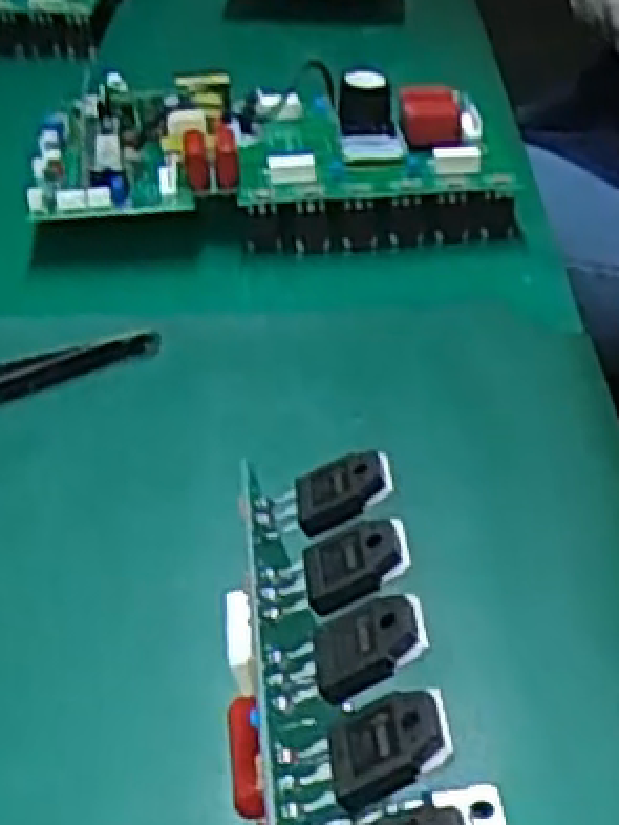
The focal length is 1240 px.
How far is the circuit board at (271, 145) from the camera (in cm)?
61.1
